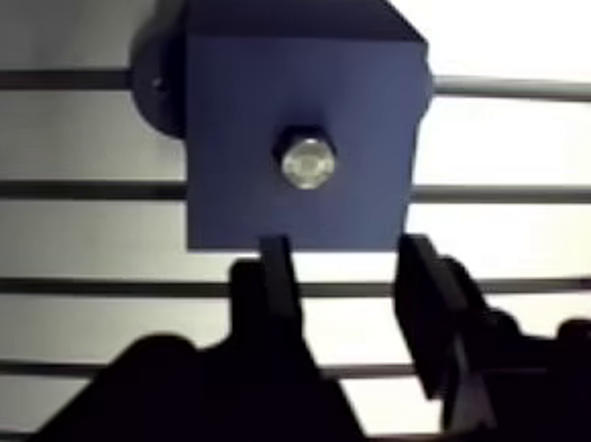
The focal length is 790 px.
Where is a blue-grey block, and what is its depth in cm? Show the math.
Position in the image: (304, 60)
Opposite edges: (186, 120), (420, 120)
Size in pixels = 420 − 186 = 234 px
Actual size ≈ 7.4 cm
Distance = focal length × actual size ÷ size in pixels = 790 × 7.4 ÷ 234 = 25.0 cm
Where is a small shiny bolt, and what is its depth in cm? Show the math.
Position in the image: (304, 149)
Opposite edges: (307, 131), (307, 188)
Size in pixels = 188 − 131 = 57 px
Actual size ≈ 1.8 cm
Distance = focal length × actual size ÷ size in pixels = 790 × 1.8 ÷ 57 = 24.9 cm
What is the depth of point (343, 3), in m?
0.274
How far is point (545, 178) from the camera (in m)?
0.328
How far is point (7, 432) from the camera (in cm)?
40.3
